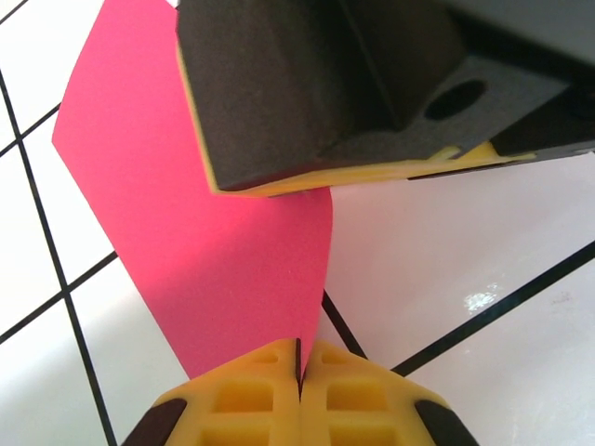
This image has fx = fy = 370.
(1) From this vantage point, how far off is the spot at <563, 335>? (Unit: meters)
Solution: The camera is 0.105 m from the spot at <563, 335>.
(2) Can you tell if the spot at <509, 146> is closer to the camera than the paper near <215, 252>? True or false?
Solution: true
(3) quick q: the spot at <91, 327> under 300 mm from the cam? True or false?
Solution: true
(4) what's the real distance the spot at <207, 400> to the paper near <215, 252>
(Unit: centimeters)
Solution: 7.4 cm or so.
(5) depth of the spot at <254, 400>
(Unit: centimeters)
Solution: That's 7.3 cm.
